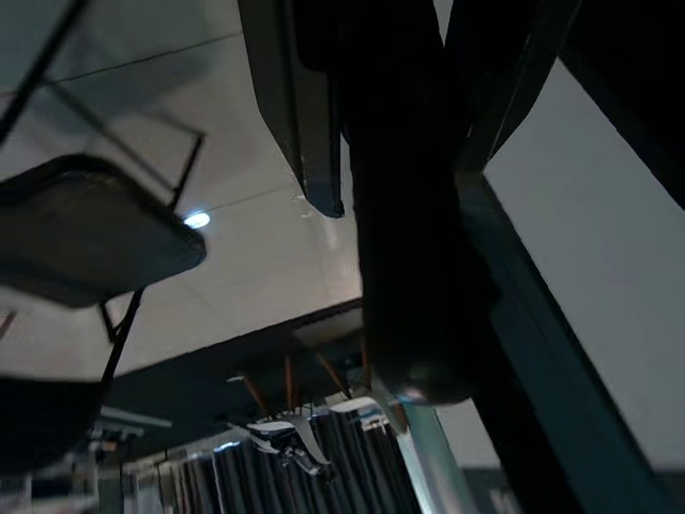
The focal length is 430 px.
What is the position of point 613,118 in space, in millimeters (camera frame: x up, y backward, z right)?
(186, -529, 340)

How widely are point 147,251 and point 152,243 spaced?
2.6 cm

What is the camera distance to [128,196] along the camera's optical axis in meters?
0.659

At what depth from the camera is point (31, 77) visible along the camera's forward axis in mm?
636

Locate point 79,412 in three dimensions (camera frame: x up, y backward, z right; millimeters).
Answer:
(-288, -816, -518)

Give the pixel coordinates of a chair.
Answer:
(87, 230)

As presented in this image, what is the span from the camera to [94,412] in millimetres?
844

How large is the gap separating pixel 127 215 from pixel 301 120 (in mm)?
730

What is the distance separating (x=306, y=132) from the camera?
70 mm

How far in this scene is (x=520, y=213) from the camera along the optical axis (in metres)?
0.805

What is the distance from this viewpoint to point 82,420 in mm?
819

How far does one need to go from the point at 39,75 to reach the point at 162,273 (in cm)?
39.8

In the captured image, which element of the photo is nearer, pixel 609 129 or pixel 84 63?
pixel 609 129

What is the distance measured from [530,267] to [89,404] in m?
0.917

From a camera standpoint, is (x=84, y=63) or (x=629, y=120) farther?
(x=84, y=63)

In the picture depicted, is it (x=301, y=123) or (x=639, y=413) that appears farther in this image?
(x=639, y=413)

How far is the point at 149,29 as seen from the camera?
2.636 ft

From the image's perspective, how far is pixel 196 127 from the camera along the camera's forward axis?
3.329 ft
